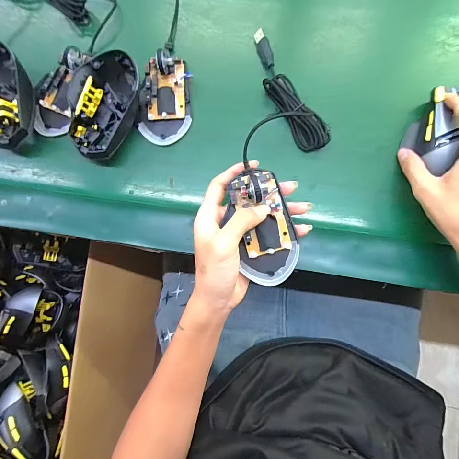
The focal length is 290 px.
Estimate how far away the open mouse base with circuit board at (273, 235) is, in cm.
27.8
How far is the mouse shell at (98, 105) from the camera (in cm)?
33.1
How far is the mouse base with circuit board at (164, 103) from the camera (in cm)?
33.6
